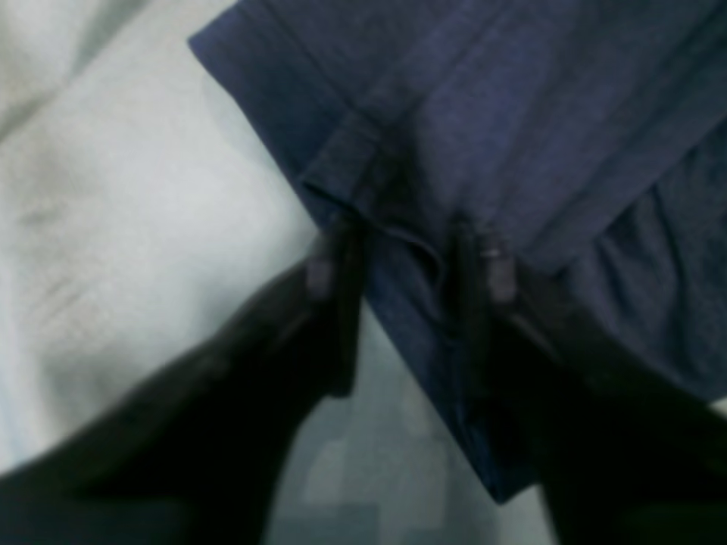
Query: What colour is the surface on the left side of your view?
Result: It is a pale off-white or light grey.
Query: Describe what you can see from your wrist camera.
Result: A piece of dark navy fabric, with folds and straight edges, lies on a pale, wrinkled cloth-like surface. Two dark, blurry gripper fingers reach in from the bottom of the view, with their tips at the fabric's edge.
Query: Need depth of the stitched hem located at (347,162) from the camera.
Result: 11.5 cm
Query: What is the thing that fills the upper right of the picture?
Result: It is a piece of folded, rumpled fabric, possibly a garment.
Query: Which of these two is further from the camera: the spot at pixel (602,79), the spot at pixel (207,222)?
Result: the spot at pixel (207,222)
